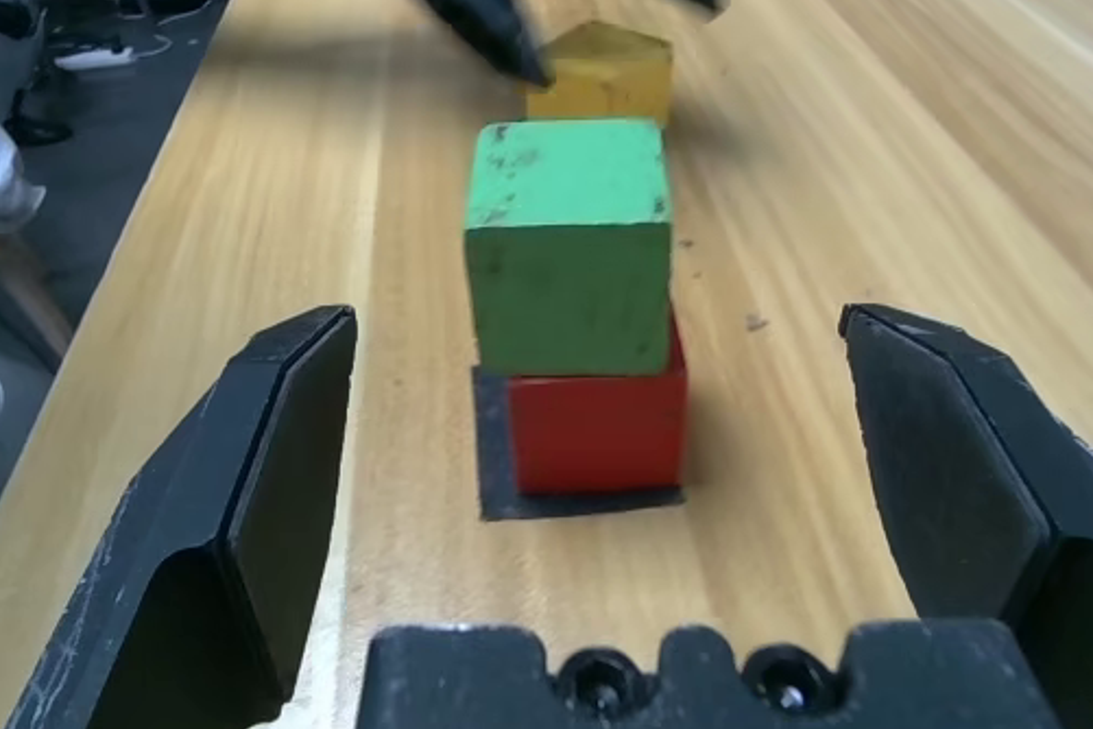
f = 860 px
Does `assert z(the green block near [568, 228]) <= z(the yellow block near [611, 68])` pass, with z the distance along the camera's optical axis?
yes

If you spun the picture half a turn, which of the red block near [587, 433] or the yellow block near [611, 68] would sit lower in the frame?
the yellow block

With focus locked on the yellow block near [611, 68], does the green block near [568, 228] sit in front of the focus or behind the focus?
in front of the focus

